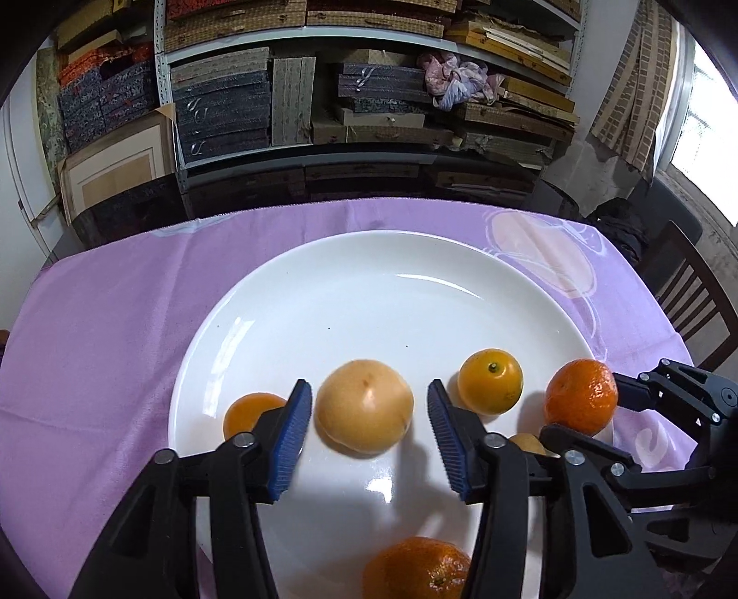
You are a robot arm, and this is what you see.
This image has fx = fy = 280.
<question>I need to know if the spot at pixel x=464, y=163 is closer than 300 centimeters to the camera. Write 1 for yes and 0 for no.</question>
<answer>1</answer>
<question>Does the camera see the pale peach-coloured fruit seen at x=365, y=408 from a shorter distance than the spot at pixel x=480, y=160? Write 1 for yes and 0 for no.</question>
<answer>1</answer>
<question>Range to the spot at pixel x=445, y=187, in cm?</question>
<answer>I'd estimate 125.6 centimeters.</answer>
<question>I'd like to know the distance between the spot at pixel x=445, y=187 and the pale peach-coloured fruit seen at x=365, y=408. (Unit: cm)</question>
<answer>Straight line: 136.5 centimeters.</answer>
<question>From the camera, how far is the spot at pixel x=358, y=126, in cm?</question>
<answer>The spot at pixel x=358, y=126 sits about 96.7 centimeters away.</answer>
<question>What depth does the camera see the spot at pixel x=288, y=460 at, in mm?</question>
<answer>81 millimeters or so.</answer>
